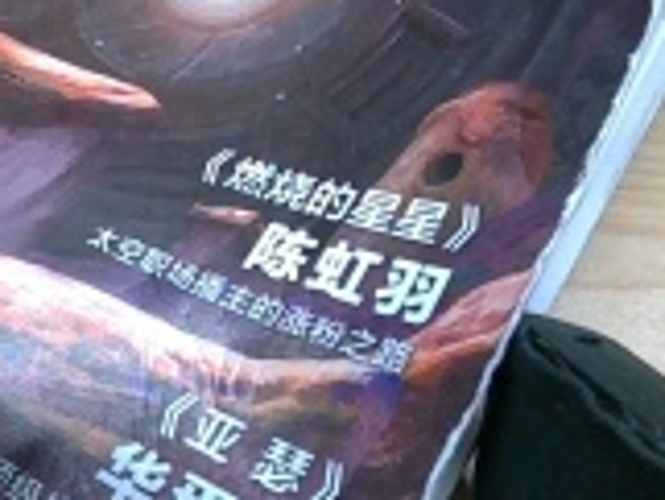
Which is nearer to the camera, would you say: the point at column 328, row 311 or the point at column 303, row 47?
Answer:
the point at column 328, row 311
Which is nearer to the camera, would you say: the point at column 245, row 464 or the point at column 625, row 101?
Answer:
the point at column 245, row 464
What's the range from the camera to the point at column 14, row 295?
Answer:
9.6 cm
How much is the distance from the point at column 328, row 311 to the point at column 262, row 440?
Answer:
1.6 cm
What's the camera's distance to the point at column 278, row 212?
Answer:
10.1 cm
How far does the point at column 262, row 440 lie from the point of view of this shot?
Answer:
8.5 cm
